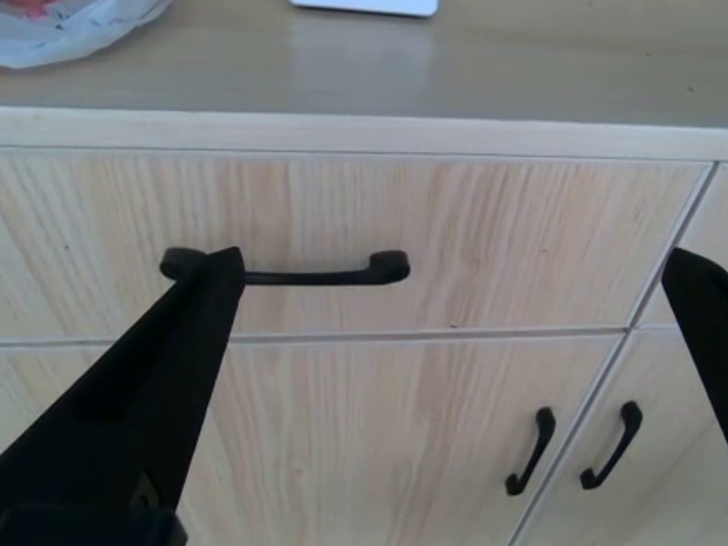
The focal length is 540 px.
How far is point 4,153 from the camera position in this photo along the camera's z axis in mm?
263

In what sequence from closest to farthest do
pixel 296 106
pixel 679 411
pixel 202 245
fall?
pixel 296 106 → pixel 202 245 → pixel 679 411

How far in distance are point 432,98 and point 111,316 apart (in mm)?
242

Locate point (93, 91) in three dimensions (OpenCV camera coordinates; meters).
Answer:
(-0.121, -0.082, 0.253)

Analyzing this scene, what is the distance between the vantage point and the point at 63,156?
0.265 m

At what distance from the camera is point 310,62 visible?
0.276 m

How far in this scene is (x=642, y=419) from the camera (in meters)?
0.444

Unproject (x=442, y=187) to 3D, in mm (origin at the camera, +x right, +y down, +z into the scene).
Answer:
(42, -45, 284)

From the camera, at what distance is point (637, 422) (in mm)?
424

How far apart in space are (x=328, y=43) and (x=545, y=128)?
0.124m

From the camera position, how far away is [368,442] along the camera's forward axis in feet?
1.404

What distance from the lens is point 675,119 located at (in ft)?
0.859

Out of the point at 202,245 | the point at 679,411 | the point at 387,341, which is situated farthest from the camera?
the point at 679,411

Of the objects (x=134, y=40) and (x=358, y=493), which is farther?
(x=358, y=493)

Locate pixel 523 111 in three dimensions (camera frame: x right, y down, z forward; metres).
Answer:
(0.079, -0.080, 0.259)

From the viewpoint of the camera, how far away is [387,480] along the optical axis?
1.540 feet

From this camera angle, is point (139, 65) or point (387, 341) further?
point (387, 341)

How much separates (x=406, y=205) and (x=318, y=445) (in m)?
0.230

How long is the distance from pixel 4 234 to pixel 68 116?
0.092 m

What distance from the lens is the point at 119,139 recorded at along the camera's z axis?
258 millimetres

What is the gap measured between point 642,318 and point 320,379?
240 millimetres

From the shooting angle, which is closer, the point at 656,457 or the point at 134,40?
the point at 134,40

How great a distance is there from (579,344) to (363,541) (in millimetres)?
327
